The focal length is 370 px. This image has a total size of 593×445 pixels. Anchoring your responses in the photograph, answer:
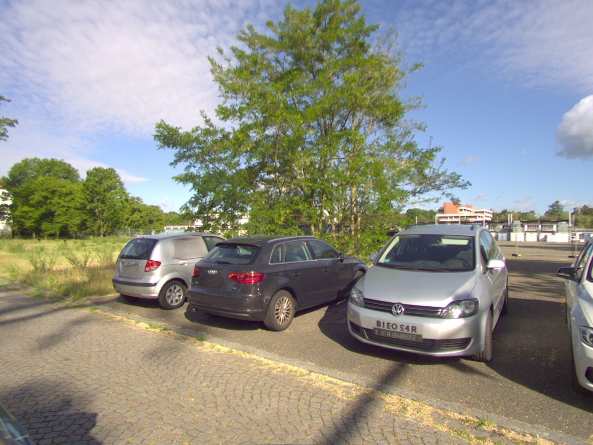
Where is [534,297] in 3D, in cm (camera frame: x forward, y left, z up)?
(786, -494, -151)

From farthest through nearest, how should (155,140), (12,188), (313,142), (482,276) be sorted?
(12,188)
(313,142)
(155,140)
(482,276)

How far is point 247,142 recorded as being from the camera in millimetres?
11576

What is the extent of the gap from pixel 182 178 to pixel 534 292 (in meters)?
9.15

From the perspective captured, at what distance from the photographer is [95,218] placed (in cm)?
5654

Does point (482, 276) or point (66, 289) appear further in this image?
point (66, 289)

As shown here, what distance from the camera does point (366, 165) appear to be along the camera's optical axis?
11576mm

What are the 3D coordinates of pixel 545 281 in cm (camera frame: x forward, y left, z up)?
(1003, -658, -152)

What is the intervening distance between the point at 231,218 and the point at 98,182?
171ft

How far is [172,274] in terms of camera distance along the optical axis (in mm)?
7165

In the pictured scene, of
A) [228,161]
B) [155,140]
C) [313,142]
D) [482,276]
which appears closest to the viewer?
[482,276]

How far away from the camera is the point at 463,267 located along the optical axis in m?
4.68

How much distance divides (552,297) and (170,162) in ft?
34.1

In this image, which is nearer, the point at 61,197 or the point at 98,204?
the point at 98,204

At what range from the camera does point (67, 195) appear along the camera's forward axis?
63118 mm

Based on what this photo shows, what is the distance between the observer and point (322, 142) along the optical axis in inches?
471

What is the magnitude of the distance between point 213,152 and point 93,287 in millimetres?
5370

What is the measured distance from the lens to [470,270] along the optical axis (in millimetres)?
4571

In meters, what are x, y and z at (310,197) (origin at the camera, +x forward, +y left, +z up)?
(13.63, -0.52, 0.88)

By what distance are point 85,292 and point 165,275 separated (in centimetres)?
311

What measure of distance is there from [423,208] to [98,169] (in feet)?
181

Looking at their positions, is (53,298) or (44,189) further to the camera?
(44,189)

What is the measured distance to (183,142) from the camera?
12110mm
